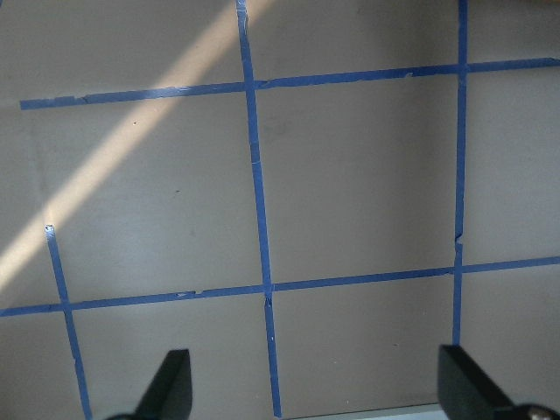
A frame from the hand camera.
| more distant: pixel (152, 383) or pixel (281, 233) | Pixel (281, 233). |
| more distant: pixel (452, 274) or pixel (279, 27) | Pixel (452, 274). |
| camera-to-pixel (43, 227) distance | 47.2 centimeters. |
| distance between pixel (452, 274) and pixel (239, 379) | 30.4 centimeters. |
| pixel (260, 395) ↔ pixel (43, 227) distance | 34.2 centimeters. |
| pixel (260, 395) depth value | 53.8 centimeters. |
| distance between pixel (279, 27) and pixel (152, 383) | 39.8 centimeters. |
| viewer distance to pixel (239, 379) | 53.0 centimeters. |
